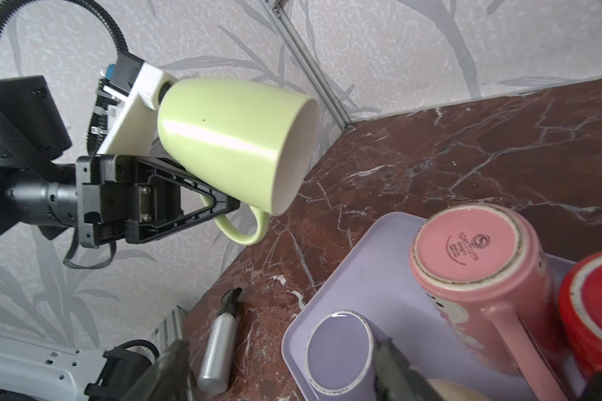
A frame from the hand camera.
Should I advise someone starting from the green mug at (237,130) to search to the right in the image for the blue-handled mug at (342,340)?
Yes
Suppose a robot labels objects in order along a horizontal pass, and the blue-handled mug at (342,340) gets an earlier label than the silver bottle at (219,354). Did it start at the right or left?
Right
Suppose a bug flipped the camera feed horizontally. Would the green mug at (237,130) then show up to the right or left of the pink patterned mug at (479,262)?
Right
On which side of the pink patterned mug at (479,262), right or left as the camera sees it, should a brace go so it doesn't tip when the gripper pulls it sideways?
Left
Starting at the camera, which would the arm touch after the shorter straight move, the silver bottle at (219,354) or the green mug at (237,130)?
The green mug
